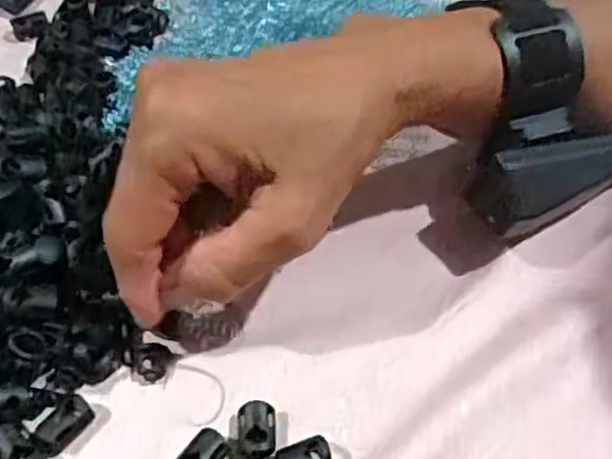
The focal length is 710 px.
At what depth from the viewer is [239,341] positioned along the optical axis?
29.3cm

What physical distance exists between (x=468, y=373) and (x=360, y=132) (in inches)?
4.17

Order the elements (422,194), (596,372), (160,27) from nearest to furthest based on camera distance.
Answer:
1. (596,372)
2. (422,194)
3. (160,27)

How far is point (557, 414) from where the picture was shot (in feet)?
0.869

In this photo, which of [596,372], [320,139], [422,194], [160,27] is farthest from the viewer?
[160,27]

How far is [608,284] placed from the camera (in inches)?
11.81

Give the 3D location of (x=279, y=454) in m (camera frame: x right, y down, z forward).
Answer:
(-0.010, 0.083, 0.259)

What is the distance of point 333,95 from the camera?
0.256 m

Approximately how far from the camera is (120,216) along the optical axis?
0.246 meters

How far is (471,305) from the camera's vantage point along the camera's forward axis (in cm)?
29.9

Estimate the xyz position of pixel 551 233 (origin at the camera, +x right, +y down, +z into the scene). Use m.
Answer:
(0.113, 0.002, 0.320)

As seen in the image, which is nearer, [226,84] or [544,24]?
[226,84]

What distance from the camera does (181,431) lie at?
0.891ft

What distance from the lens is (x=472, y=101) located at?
28.1 centimetres

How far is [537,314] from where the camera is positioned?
11.51 inches

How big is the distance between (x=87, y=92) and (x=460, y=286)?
0.204 metres

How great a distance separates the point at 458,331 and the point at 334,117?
10.6 centimetres

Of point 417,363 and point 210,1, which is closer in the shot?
point 417,363

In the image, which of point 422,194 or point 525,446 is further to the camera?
point 422,194

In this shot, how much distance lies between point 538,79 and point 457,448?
151mm

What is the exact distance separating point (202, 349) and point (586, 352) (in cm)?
15.6

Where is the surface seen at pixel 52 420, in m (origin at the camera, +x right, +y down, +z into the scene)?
(-0.094, 0.071, 0.266)

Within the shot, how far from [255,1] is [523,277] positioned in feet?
0.690
